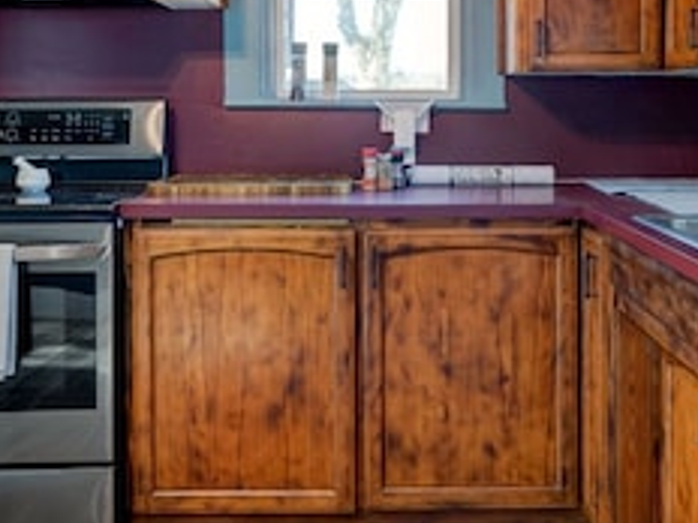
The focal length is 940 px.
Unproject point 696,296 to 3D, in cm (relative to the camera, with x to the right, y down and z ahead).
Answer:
(65, 6, 172)

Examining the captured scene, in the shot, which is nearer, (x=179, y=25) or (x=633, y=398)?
(x=633, y=398)

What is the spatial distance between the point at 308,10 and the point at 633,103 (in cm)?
113

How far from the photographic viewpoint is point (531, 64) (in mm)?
2650

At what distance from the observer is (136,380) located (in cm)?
263

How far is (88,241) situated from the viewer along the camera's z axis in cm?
250

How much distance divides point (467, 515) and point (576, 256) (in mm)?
762

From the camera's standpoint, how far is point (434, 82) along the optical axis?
310 cm

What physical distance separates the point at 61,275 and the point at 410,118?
3.81 ft

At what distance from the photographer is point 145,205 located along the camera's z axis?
2.54 m

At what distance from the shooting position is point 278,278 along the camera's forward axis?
8.42 feet

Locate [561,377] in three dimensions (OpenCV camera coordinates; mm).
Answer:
(575, 300, 2558)

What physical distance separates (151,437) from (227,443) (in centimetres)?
20

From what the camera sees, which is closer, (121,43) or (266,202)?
(266,202)

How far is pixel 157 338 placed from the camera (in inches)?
103

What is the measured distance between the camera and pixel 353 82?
310 cm

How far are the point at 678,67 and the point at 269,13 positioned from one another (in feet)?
4.35

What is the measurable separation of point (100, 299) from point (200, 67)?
936mm

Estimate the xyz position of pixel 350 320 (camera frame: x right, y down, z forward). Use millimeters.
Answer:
(11, 145, 2570)

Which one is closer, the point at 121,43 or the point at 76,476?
the point at 76,476

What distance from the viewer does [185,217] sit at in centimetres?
254
